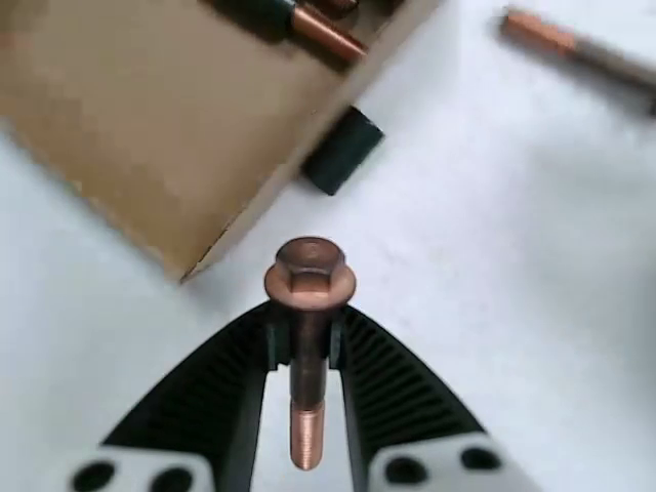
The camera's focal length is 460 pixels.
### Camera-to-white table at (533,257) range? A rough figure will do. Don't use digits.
eight inches

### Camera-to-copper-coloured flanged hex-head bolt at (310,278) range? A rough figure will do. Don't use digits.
five inches

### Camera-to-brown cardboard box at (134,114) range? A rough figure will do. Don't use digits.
nine inches

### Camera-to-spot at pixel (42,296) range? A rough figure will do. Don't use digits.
ten inches

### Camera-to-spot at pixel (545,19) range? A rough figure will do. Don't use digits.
seven inches

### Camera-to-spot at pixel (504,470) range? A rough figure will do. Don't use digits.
three inches

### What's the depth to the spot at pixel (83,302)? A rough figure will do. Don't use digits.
ten inches

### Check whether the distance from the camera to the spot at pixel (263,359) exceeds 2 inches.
yes

